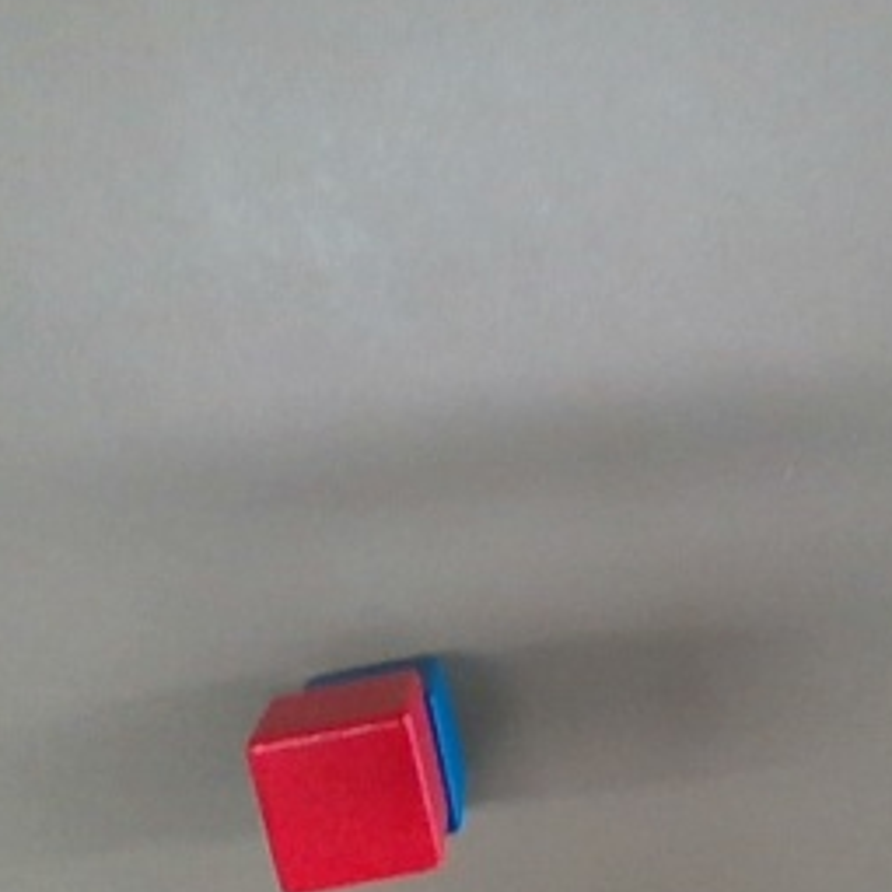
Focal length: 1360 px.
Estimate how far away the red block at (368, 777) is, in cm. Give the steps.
Physical size ~ 5.2 cm
Edges: (260, 801), (434, 764)
Size in the image = sqrt((434 - 260)**2 + (801 - 764)**2) = 178 px
Depth = focal length * physical size / size in the image = 1360 * 5.2 / 178 = 39.7 cm
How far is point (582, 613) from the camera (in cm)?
48.4
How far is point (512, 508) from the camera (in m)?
0.477
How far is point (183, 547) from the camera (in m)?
0.477
